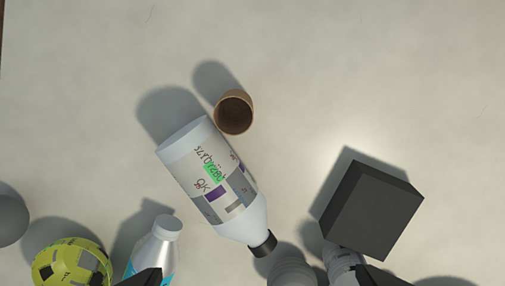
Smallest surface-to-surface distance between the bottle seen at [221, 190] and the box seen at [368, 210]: 4.9 cm
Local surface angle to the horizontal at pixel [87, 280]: 40°
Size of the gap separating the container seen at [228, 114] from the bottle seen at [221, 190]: 0.6 cm
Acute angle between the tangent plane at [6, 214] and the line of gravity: 27°
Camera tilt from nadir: 18°
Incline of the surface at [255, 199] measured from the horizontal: 61°
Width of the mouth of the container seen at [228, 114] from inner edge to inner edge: 3.5 cm
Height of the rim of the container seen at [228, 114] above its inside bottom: 4.4 cm
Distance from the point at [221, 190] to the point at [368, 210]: 15.2 cm
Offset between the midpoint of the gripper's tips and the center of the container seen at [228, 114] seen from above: 2.4 cm
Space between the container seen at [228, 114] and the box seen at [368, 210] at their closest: 12.0 cm
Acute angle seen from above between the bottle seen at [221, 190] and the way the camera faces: 35°
